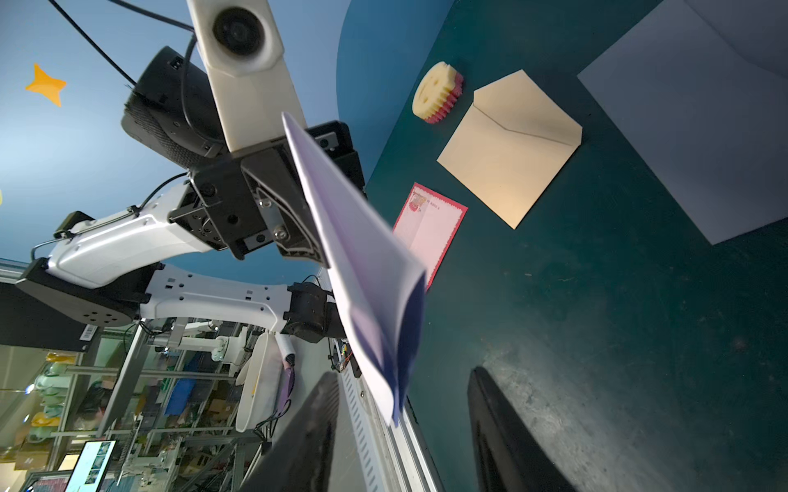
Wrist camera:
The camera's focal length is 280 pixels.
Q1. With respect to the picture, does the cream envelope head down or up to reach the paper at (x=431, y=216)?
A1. down

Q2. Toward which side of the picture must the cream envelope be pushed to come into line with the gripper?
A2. left

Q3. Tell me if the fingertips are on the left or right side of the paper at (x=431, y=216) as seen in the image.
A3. left

